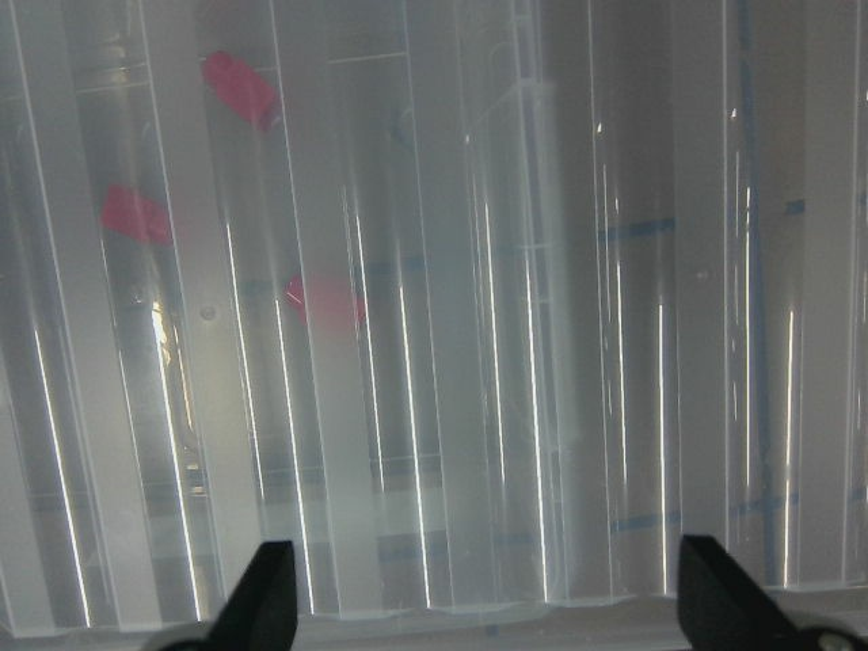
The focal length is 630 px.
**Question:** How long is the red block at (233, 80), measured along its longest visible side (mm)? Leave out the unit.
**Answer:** 63

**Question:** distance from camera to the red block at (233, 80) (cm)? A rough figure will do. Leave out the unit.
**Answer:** 46

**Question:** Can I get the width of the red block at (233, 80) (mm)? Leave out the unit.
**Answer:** 31

